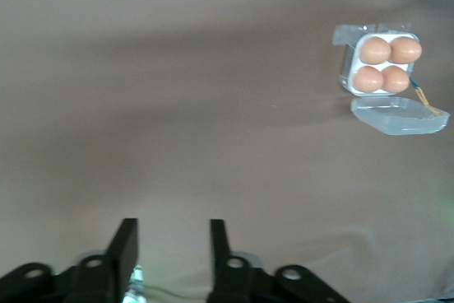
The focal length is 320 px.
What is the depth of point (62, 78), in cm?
46.1
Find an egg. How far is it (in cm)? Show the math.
Position in the image: (405, 47)
Endpoints: (405, 36), (405, 63)
Apparent size = 63 - 36 = 27 px
Actual size: about 4.2 cm
Distance from the camera = focal length * actual size / apparent size = 320 * 4.2 / 27 = 49.8 cm
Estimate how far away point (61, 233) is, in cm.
57.2
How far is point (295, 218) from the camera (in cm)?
64.0
